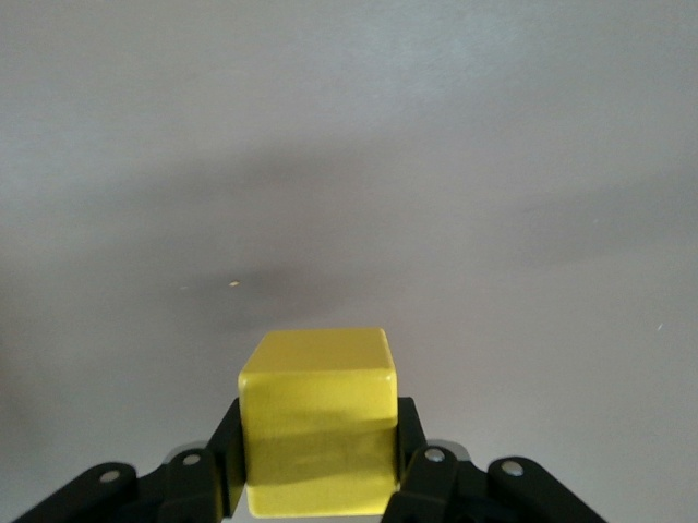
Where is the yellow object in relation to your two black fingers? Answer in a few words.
Between the two fingers
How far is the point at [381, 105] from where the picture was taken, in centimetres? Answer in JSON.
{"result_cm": 32.0}
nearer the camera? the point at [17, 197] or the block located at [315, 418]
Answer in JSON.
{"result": "block located at [315, 418]"}
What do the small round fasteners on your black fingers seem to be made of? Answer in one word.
Metal
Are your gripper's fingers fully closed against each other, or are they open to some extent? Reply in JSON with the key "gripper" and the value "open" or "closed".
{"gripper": "open"}
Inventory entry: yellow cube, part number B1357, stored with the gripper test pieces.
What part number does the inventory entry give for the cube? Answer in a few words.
B1357
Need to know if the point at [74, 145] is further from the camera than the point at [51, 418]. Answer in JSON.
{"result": false}
